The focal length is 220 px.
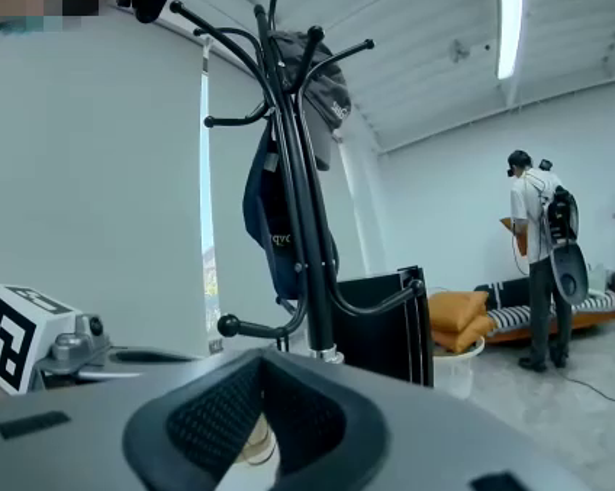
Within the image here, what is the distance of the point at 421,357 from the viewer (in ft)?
2.996

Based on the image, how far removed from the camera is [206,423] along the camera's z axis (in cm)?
6.4

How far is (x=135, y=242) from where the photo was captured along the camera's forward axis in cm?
59.8

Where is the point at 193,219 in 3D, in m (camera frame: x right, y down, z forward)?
(-0.452, -0.106, 0.797)

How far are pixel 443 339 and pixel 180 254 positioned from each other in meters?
1.548

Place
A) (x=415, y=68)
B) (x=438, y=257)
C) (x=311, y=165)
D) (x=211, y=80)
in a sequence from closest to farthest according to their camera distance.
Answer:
1. (x=311, y=165)
2. (x=211, y=80)
3. (x=415, y=68)
4. (x=438, y=257)

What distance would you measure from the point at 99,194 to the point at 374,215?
2167 millimetres

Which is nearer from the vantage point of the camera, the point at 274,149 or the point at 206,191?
the point at 274,149

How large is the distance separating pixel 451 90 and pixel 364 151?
4.283 feet

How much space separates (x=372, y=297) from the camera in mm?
855

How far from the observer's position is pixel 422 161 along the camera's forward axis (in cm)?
273.0

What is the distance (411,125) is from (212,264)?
3.137 metres

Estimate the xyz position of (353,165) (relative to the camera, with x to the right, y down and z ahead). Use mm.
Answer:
(508, -860, 2315)

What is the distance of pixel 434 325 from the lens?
50.88 inches

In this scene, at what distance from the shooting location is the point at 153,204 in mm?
665

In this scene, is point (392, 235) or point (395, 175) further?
point (395, 175)

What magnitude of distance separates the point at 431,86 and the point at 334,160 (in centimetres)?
144.6

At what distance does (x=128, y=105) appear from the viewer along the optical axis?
60.4cm

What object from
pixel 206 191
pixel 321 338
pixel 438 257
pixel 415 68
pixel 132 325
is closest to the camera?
pixel 321 338

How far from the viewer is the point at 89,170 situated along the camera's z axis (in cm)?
48.4

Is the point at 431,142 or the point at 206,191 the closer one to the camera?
the point at 206,191

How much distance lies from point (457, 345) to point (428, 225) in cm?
179.6

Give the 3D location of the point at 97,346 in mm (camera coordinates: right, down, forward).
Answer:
(-177, 90, 127)
